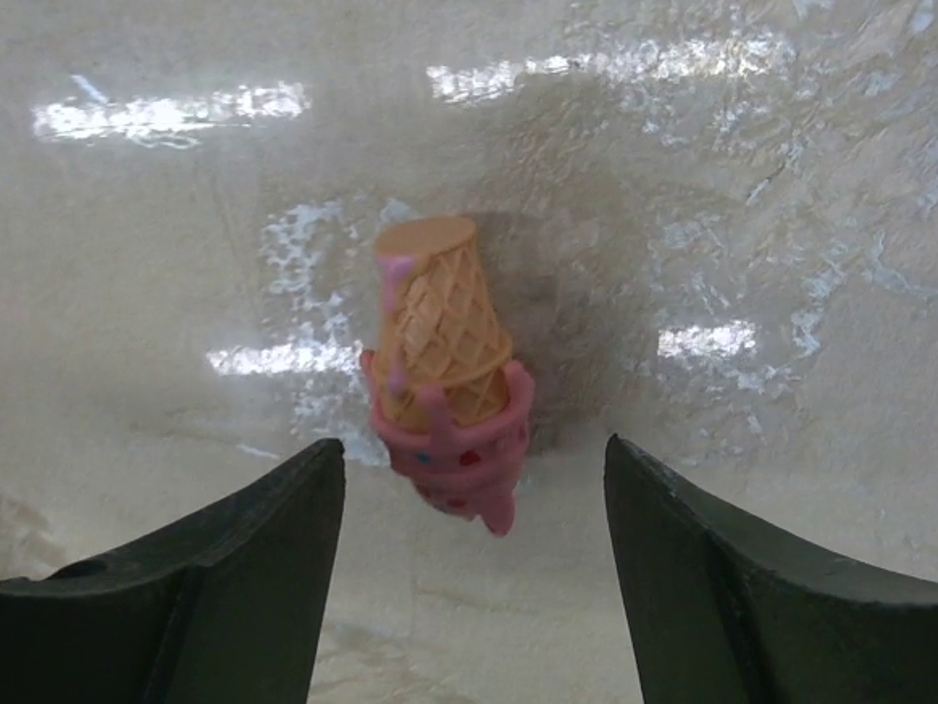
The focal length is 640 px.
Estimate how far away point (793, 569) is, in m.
0.074
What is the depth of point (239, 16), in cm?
14.0
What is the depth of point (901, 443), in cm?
16.1
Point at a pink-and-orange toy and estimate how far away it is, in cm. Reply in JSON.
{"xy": [452, 394], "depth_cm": 12.8}
